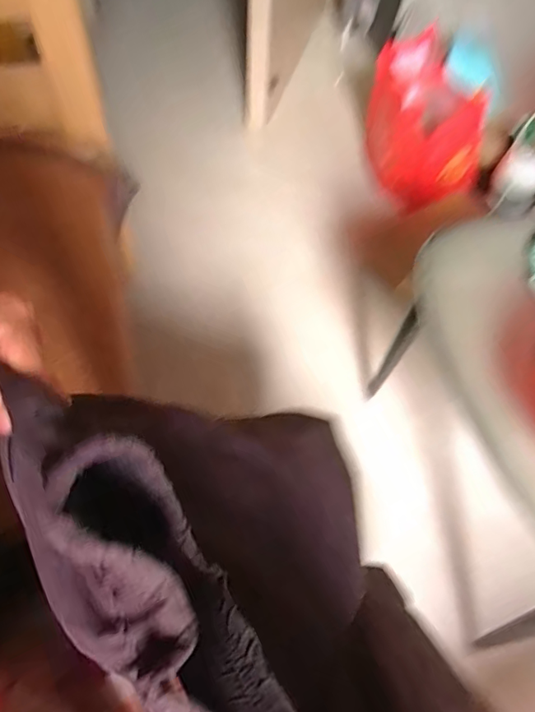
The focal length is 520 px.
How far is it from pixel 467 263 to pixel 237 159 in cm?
88.0

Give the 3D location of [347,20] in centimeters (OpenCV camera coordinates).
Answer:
(24.8, -103.7, 159.8)

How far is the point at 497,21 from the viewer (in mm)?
1417

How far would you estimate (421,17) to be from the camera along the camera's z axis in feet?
4.748

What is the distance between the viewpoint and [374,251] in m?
1.135

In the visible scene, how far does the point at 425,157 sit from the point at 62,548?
1.065 metres

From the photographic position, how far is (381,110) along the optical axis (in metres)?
1.130

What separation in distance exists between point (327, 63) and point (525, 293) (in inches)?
58.25

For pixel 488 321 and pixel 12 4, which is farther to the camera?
pixel 12 4

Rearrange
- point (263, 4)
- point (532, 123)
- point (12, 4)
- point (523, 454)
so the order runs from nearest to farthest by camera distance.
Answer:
point (523, 454) → point (12, 4) → point (532, 123) → point (263, 4)

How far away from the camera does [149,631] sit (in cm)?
20.9

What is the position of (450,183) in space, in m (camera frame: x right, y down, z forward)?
(0.396, -0.372, 1.116)

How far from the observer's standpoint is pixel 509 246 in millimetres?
584

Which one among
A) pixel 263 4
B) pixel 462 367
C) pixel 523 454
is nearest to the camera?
pixel 523 454

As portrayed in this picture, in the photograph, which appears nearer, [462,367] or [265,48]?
[462,367]

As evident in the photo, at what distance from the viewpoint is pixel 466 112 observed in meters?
1.028

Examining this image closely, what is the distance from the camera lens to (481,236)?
1.946 feet

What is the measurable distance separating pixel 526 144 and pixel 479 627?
87.3 cm

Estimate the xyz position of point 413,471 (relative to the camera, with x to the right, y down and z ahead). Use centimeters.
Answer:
(26.0, 20.6, 92.1)

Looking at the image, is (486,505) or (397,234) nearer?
(486,505)

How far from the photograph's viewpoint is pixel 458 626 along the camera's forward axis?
2.537 feet

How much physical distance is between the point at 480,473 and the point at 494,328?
382 mm

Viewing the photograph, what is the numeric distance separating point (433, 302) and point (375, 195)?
666 mm
